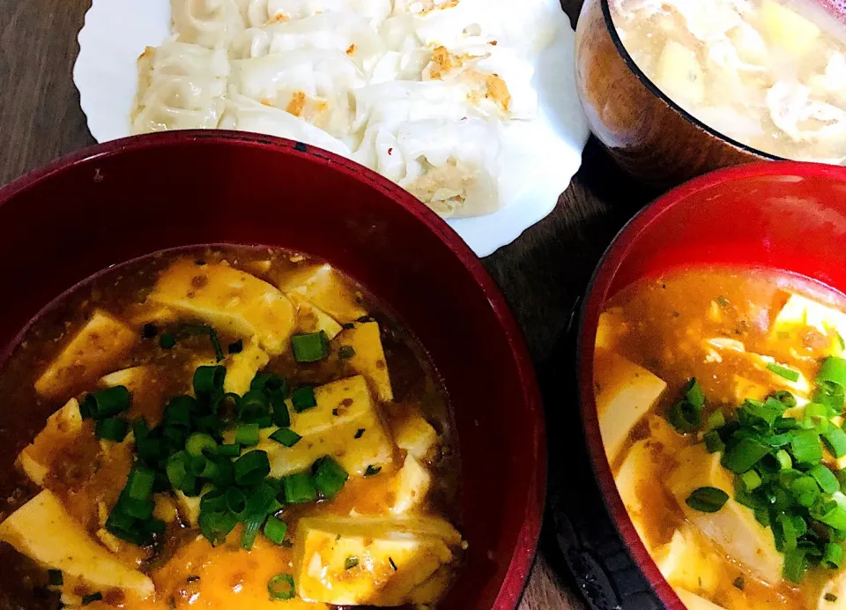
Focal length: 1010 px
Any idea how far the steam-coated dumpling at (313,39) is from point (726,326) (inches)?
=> 7.7 inches
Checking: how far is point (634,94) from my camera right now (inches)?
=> 13.6 inches
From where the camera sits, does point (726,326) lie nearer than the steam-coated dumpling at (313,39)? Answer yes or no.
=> yes
